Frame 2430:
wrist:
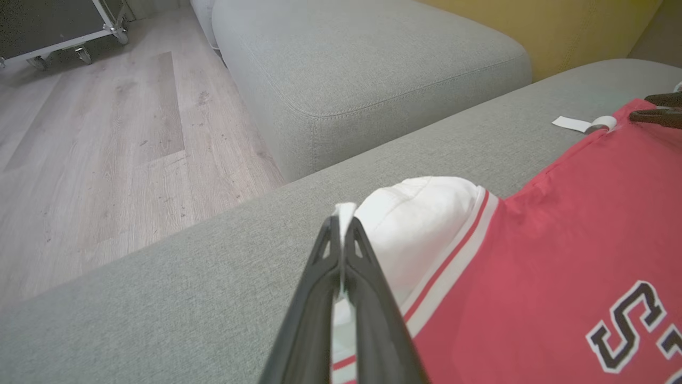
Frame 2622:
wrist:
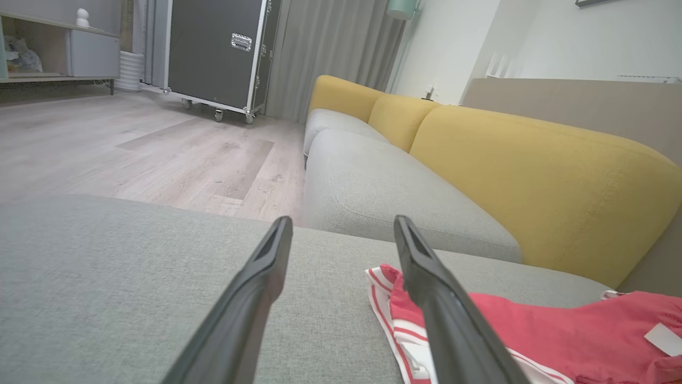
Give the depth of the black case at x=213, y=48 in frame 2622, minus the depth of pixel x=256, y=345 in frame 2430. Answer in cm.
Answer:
193.1
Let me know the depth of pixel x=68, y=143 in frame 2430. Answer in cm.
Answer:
104.1
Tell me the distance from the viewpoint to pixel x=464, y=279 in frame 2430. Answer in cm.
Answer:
16.8
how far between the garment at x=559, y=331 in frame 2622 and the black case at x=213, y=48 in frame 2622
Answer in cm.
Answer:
263.6
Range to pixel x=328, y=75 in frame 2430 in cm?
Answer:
45.5
